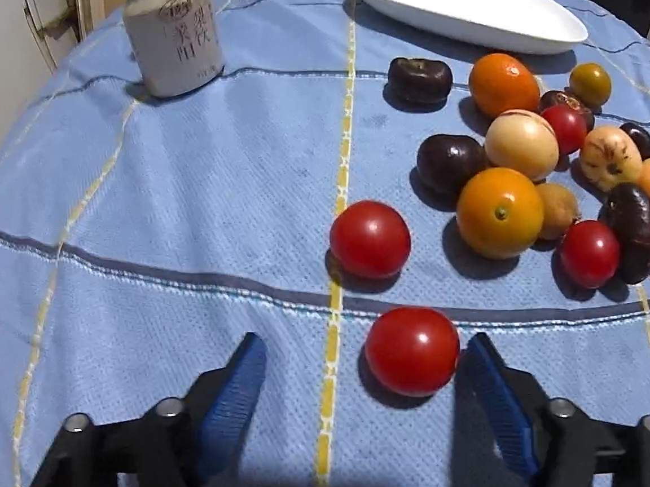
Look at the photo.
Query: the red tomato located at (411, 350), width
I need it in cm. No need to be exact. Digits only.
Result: 3
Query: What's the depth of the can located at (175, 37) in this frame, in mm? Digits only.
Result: 167
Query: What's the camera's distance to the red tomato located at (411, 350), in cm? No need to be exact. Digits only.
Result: 10
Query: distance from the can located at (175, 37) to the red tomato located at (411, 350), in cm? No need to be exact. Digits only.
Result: 23
